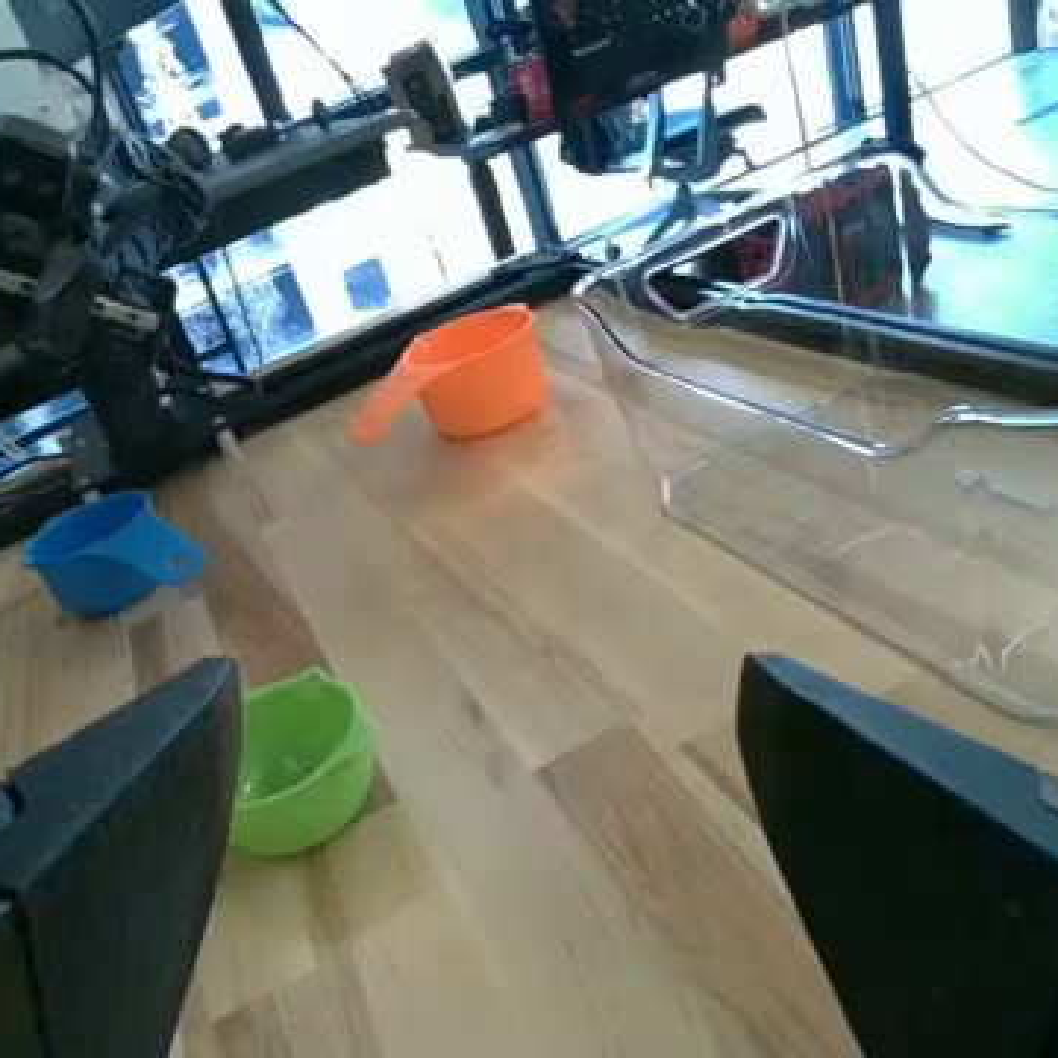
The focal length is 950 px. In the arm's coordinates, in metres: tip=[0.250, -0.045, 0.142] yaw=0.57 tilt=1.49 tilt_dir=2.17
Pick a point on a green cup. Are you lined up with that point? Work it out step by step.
Green cup: pixel (310, 733)
Spot straight below the gripper: below the picture
Error right in the picture ≈ -0.097 m
Error up in the picture ≈ 0.201 m
Picture right, in the arm's axes = (cos(yaw), sin(yaw)) = (cos(0.57), sin(0.57)) = (0.842, 0.540)
Picture up, in the arm's axes = (-sin(yaw), cos(yaw)) = (-0.540, 0.842)
Move = error right · picture right + error up · picture up = -0.097 · (0.842, 0.540) + 0.201 · (-0.540, 0.842) = (-0.190, 0.117) m
Goal = tip + move = (0.250, -0.045) + (-0.190, 0.117) = (0.060, 0.072) m
Length of the move = √((-0.190)² + 0.117²) = 0.223 m
Lined up (within 0.02 m)? 0.223 ≥ 0.02, so no
